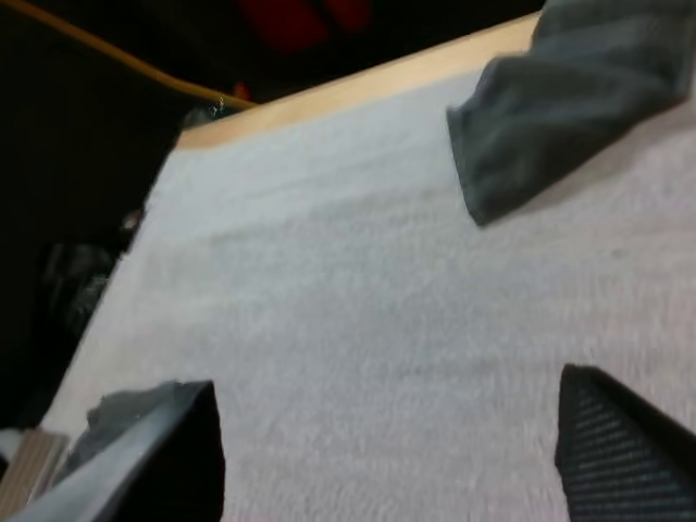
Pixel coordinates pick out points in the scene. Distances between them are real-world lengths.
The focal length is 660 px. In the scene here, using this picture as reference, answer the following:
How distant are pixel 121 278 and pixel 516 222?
0.445 metres

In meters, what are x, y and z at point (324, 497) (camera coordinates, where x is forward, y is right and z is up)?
(0.432, -0.020, -0.147)

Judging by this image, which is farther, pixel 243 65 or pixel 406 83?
pixel 243 65

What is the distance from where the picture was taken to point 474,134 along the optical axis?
1.562 ft

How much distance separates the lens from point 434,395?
0.411 metres

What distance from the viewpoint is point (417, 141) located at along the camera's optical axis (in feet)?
1.658

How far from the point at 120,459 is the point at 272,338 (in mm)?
441

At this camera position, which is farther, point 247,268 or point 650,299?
point 247,268

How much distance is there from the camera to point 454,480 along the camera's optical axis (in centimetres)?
37.9

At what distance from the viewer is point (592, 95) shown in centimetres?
43.6

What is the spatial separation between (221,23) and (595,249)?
985 mm

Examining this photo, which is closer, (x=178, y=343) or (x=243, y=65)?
(x=178, y=343)

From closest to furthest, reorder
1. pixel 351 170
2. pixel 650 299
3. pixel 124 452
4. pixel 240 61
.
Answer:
1. pixel 124 452
2. pixel 650 299
3. pixel 351 170
4. pixel 240 61

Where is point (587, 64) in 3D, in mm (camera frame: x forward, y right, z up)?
(447, 155, 139)

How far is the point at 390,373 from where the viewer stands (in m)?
0.439

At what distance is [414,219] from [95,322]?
1.307 ft

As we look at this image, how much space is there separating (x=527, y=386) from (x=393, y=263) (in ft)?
0.457

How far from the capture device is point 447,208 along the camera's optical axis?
0.465 metres

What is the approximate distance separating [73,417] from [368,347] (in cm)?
36.2

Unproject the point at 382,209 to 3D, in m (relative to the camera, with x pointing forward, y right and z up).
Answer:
(0.498, 0.020, 0.047)

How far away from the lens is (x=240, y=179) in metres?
0.622

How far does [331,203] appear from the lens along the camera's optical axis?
1.748 feet

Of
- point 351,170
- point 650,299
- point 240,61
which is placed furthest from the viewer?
point 240,61
